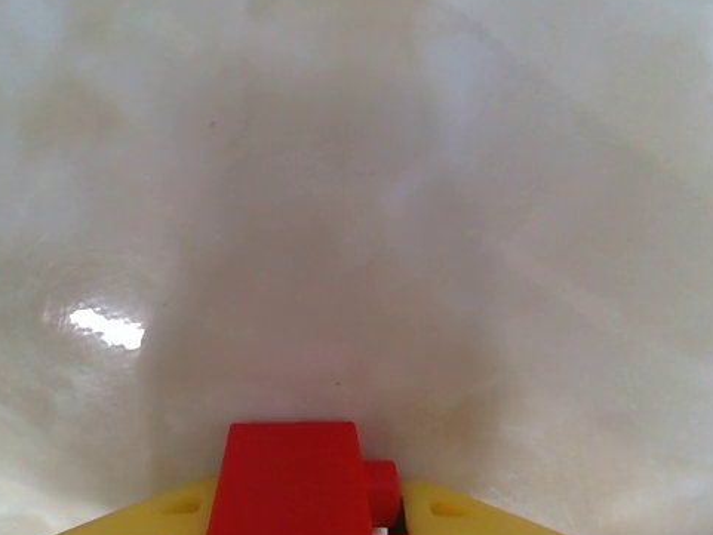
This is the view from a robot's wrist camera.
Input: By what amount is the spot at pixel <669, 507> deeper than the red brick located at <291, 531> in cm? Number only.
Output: 3.3
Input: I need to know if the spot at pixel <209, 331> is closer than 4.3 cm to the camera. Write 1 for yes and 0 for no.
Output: 0
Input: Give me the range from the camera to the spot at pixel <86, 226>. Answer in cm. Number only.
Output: 7.9
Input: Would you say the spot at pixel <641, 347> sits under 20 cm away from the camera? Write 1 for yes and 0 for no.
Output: 1
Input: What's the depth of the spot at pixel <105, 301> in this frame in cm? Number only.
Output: 8.3
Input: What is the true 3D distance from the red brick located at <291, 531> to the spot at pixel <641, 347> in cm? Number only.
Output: 5.9
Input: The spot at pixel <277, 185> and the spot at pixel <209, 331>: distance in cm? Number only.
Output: 2.4
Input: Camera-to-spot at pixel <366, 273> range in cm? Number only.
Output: 8.4
